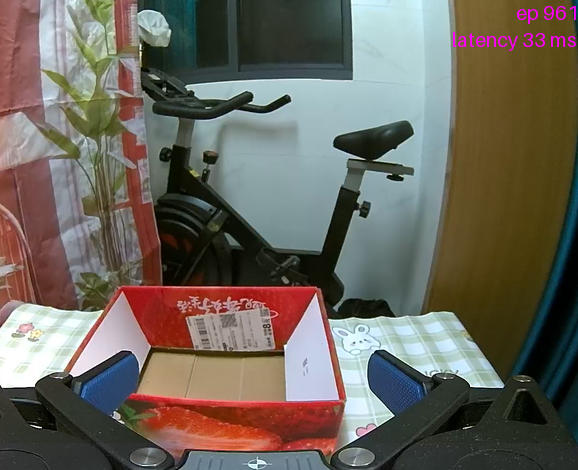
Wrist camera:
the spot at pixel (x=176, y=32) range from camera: 147 cm
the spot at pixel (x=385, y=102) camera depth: 123 cm
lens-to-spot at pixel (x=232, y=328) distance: 53 cm
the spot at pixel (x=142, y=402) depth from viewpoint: 30 cm
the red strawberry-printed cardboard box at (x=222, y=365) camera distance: 52 cm
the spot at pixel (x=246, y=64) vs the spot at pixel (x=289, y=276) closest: The spot at pixel (x=289, y=276)
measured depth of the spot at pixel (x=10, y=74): 53 cm
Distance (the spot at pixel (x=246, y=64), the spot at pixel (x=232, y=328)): 126 cm
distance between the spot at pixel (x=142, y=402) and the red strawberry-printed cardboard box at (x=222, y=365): 23 cm
